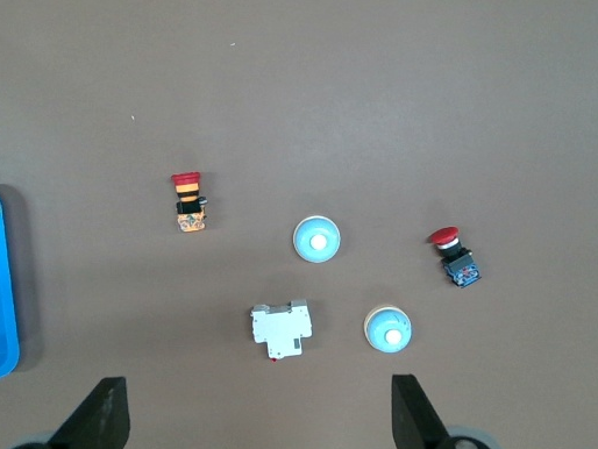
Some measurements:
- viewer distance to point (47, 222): 610 millimeters
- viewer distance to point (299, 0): 595 millimeters
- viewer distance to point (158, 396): 639 millimeters
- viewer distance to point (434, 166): 621 millimeters
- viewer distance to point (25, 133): 598 millimeters
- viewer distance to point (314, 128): 611 millimeters
